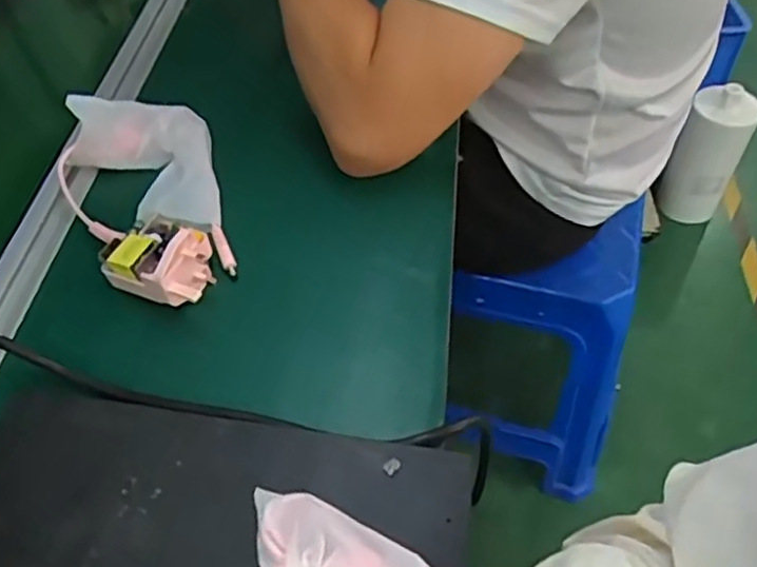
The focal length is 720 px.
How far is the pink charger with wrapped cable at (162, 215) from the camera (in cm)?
55.5
